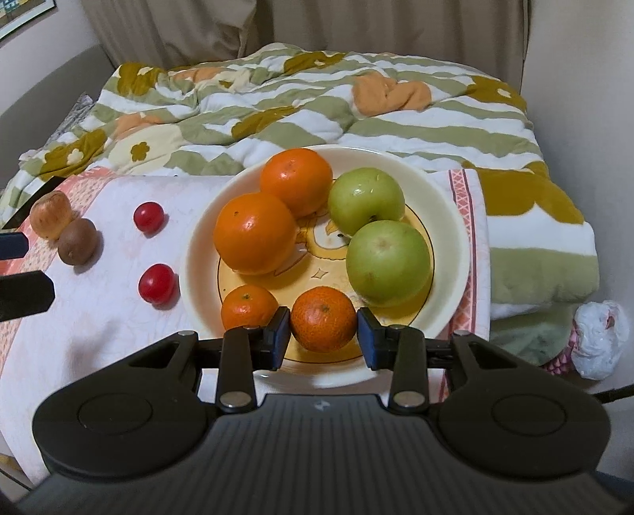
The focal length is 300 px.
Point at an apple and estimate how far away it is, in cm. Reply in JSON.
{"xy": [364, 195], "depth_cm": 19.0}
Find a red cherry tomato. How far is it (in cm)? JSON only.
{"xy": [157, 283], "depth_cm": 20.5}
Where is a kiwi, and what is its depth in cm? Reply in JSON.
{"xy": [78, 240], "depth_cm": 23.6}
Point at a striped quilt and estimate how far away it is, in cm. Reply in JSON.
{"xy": [208, 119], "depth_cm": 76.0}
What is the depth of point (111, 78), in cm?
88.2
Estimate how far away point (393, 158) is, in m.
0.23
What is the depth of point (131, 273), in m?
0.24
